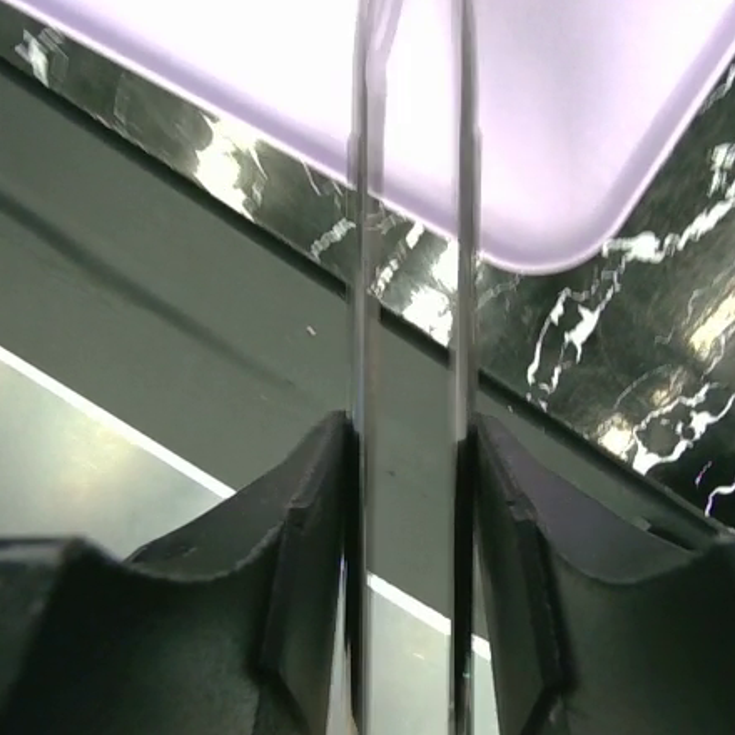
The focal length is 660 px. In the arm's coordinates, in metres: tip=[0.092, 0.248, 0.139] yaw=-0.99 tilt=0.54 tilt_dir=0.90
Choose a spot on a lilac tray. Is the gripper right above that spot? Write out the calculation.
Lilac tray: at (608, 35)
Spot straight below the gripper: (470, 285)
Error right in the picture ~ 0.046 m
Error up in the picture ~ 0.090 m
Picture right, in the arm's axes = (cos(yaw), sin(yaw)) = (cos(-0.99), sin(-0.99)) = (0.549, -0.836)
Picture up, in the arm's axes = (-sin(yaw), cos(yaw)) = (0.836, 0.549)
Move = error right * picture right + error up * picture up = 0.046 * (0.549, -0.836) + 0.090 * (0.836, 0.549) = (0.100, 0.011) m
Goal = tip + move = (0.092, 0.248) + (0.100, 0.011) = (0.192, 0.259) m
Distance to move = sqrt(0.100**2 + 0.011**2) = 0.101 m
Lined up (within 0.02 m)? 0.101 >= 0.02, so no
